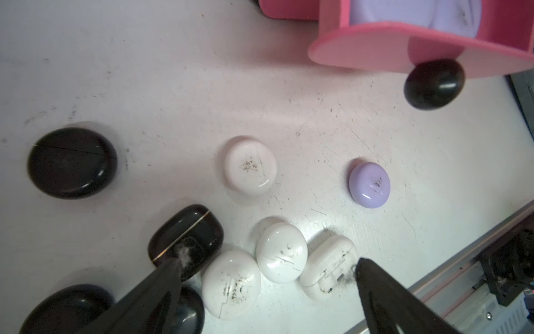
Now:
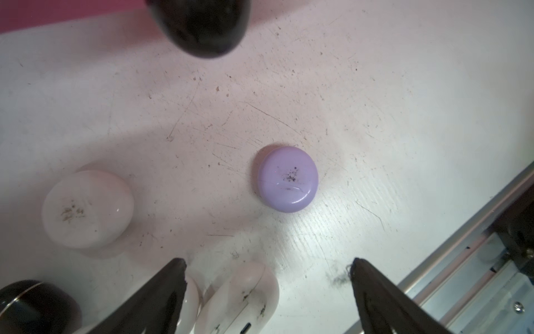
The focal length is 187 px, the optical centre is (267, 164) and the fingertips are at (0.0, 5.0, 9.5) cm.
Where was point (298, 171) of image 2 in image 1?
[381, 181]
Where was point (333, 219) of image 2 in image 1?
[387, 222]
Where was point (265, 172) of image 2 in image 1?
[361, 175]
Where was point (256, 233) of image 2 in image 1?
[340, 217]
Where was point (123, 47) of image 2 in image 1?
[279, 62]
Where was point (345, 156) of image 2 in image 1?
[400, 181]
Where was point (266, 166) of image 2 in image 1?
[362, 171]
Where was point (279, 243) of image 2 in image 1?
[353, 228]
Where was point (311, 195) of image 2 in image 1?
[386, 199]
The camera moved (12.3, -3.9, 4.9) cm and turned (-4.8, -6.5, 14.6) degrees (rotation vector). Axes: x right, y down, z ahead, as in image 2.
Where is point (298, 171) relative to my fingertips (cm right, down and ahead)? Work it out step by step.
In image 1: (381, 181)
Lens distortion: small
With the camera's turn undone = (381, 181) rotated by (4.8, 6.5, -14.6) degrees = (411, 132)
Parallax in x = 411 - 298 = 113 px
Pixels from centre = 411 - 267 = 144 px
Depth = (focal length * move right - pixels from centre * move ahead) / parallax = (187 * 12.3 - 144 * 4.9) / 113 = (2300.1 - 705.6) / 113 = 1594.5 / 113 = 14.1 cm
Right of the camera = (x - centre x) * depth / focal length = (298 - 267) * 14.1 / 187 = 2.3 cm
Down from the camera = (y - centre y) * depth / focal length = (171 - 164) * 14.1 / 187 = 0.5 cm
Offset = (right, down, depth) - fingertips = (2.3, 0.5, 14.1) - (0.0, 5.0, 9.5) = (2.3, -4.5, 4.6) cm
Between the fingers? no
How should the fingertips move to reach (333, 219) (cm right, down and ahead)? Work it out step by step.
In image 1: (387, 222)
Lens distortion: small
With the camera's turn undone = (387, 222) rotated by (4.8, 6.5, -14.6) degrees = (427, 173)
Parallax in x = 427 - 333 = 94 px
Pixels from centre = 427 - 267 = 160 px
Depth = (focal length * move right - pixels from centre * move ahead) / parallax = (187 * 12.3 - 160 * 4.9) / 94 = (2300.1 - 784) / 94 = 1516.1 / 94 = 16.1 cm
Right of the camera ~ 5.7 cm
Down from the camera ~ 4.5 cm
Offset = (right, down, depth) - fingertips = (5.7, 4.5, 16.1) - (0.0, 5.0, 9.5) = (5.7, -0.5, 6.6) cm
Between the fingers? no
